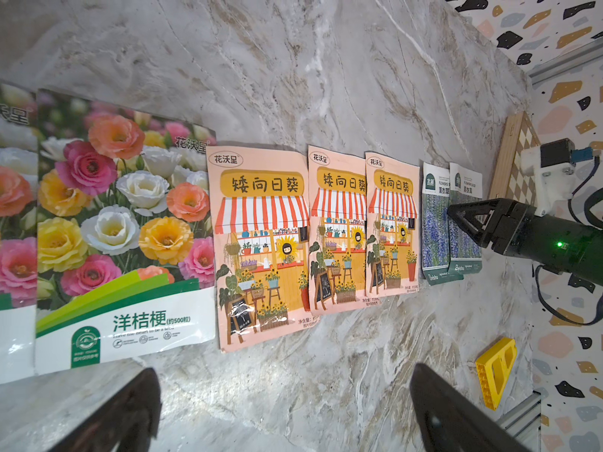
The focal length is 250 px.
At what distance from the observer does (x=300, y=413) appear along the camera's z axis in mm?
260

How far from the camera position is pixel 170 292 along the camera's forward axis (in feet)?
0.64

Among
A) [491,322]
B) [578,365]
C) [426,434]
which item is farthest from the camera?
[578,365]

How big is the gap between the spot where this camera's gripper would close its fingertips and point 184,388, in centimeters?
15.7

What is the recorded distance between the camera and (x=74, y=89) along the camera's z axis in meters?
0.17

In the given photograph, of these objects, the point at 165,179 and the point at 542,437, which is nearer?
the point at 165,179

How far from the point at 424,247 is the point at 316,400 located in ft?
0.83

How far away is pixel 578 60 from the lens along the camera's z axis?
0.61 m

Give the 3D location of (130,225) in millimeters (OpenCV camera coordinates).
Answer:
(-129, 0, 183)

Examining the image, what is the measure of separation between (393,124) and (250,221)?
0.25m

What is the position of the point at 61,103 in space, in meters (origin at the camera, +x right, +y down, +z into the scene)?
(-0.162, -0.077, 0.164)

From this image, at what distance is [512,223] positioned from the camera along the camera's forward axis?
1.140ft

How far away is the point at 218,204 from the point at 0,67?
154 mm

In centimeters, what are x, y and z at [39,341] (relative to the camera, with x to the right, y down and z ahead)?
(-16.9, 6.9, 15.1)

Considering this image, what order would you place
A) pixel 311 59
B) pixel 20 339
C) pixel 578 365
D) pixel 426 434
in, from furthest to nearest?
pixel 578 365 → pixel 311 59 → pixel 20 339 → pixel 426 434

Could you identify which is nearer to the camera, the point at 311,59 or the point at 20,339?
the point at 20,339

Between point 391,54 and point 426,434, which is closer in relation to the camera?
point 426,434

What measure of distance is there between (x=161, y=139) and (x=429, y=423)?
229 millimetres

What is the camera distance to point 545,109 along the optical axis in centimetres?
66.5

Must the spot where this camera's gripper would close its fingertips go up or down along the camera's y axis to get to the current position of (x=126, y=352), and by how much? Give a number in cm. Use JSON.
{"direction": "down", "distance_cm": 3.3}

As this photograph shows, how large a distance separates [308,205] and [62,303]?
0.22m

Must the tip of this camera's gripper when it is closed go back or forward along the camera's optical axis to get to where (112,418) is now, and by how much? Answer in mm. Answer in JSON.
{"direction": "back", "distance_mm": 29}

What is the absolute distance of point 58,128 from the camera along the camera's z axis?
0.535ft

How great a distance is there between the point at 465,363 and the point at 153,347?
491mm

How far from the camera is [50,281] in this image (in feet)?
0.51

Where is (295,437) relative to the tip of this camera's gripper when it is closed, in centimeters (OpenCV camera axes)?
(-0.1, 15.1, 16.2)

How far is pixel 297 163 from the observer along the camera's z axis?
26.5cm
